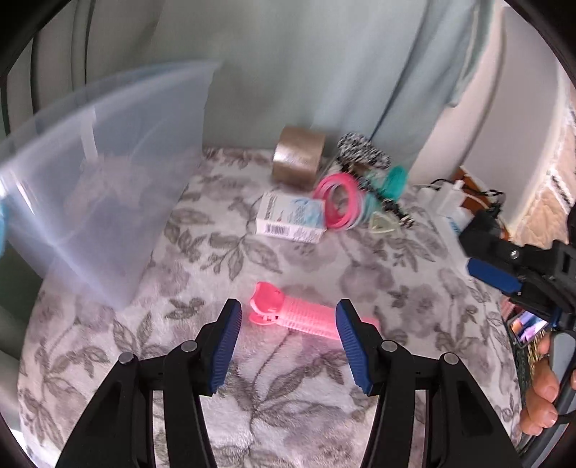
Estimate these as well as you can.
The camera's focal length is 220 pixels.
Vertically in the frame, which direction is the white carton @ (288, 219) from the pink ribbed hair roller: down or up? up
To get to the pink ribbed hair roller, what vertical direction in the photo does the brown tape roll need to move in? down
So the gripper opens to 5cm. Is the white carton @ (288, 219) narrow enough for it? no
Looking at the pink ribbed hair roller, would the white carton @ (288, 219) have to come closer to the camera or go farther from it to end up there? closer
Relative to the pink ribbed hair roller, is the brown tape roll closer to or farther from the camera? farther
